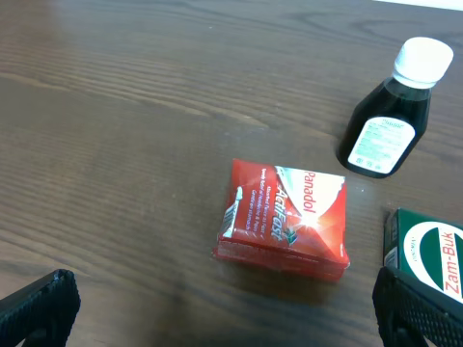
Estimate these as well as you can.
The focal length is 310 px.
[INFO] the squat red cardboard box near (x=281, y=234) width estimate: 3 inches.
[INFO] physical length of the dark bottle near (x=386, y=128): 4 inches.
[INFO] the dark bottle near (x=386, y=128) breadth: 2 inches.
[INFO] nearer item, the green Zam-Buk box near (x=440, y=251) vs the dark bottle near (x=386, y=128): The green Zam-Buk box.
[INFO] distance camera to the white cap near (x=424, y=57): 8 inches.
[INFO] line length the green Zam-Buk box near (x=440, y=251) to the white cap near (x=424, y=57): 5 inches.
